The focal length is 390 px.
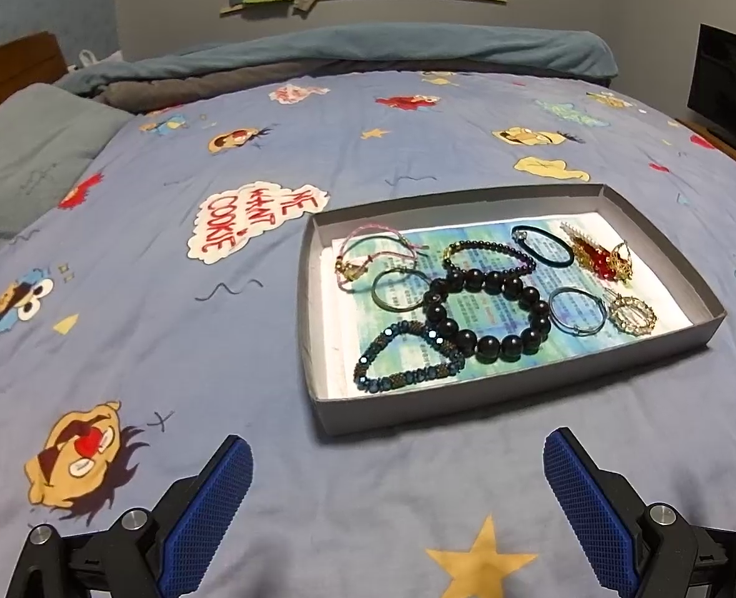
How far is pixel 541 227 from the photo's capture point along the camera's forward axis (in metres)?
0.329

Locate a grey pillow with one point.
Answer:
[12, 169]

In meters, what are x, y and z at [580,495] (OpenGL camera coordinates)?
(0.054, -0.050, -0.079)

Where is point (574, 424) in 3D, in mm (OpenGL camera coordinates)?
(115, -69, -184)

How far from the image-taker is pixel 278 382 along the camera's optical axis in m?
0.233

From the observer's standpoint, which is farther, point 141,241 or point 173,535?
point 141,241

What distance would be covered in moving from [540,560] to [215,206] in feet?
1.450

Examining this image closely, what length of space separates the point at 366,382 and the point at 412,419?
1.50 inches

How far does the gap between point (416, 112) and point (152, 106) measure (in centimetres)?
81.5

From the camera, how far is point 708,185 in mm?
417

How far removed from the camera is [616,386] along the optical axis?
197mm

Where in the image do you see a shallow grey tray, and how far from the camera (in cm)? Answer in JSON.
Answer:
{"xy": [331, 413], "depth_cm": 18.9}

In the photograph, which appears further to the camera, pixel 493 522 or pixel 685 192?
pixel 685 192

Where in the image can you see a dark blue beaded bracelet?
(406,356)

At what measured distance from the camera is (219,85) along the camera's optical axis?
0.915m

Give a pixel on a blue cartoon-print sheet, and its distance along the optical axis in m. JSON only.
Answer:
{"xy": [150, 294], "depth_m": 0.308}

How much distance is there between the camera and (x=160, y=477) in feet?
0.586

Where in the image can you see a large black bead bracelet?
(487, 309)

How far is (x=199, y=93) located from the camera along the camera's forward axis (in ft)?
2.994

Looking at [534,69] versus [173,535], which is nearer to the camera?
[173,535]

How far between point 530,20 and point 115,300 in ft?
8.355

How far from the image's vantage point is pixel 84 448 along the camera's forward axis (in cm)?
19.4
